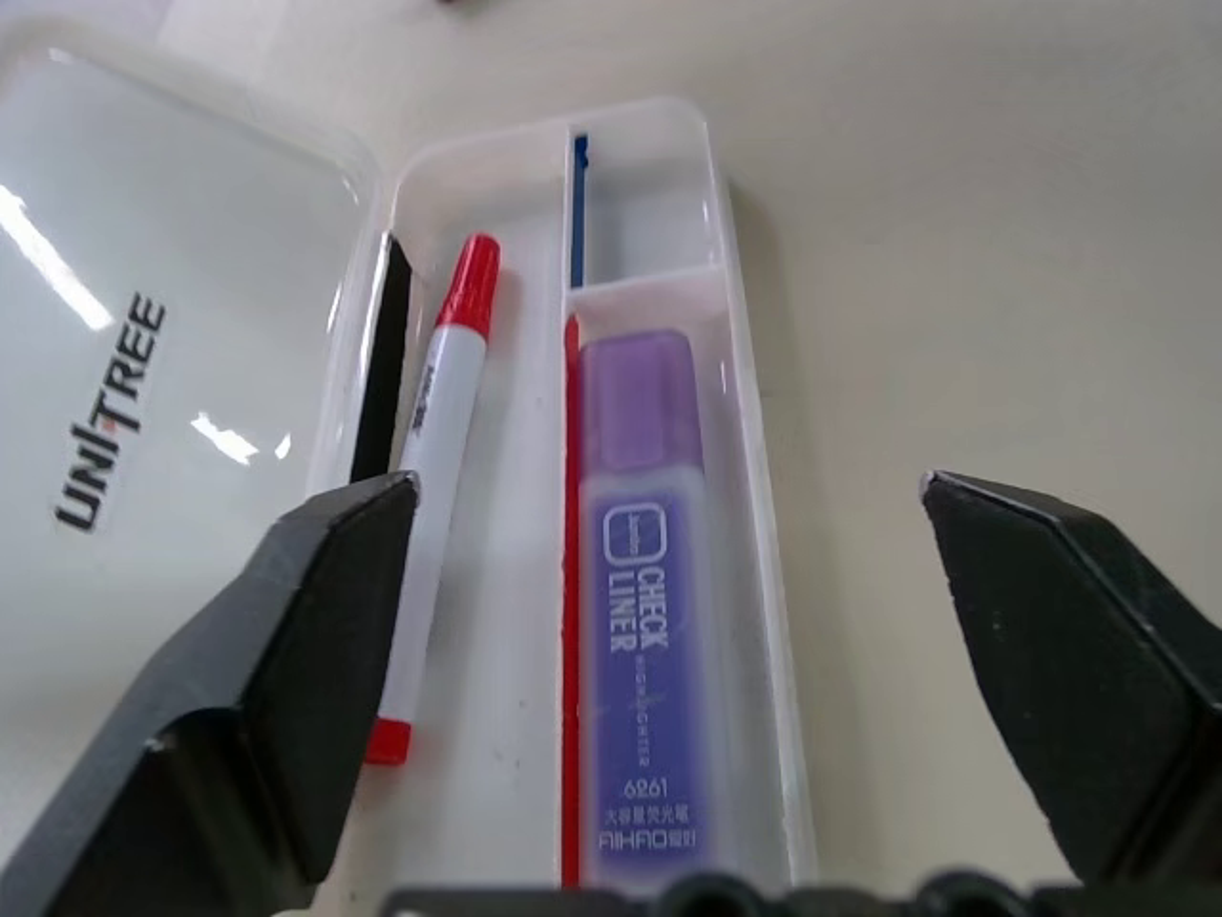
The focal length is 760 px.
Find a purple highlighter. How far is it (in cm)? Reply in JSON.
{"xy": [652, 755], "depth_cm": 12.5}
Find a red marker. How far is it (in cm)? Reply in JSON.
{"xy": [434, 444], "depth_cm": 16.8}
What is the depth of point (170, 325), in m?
0.165
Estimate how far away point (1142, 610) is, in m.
0.066
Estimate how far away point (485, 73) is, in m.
0.251
